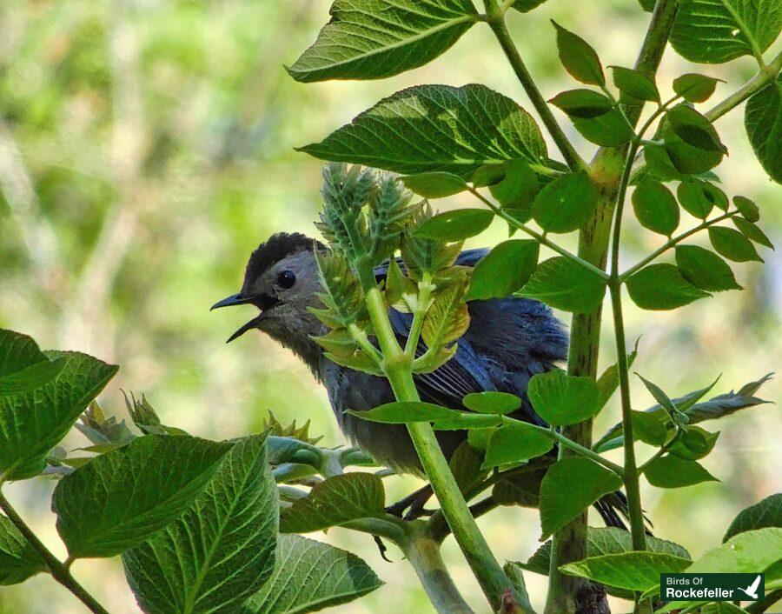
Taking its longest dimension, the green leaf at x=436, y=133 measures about 8.5 centimeters.
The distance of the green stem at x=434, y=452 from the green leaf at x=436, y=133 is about 11.5 centimeters.
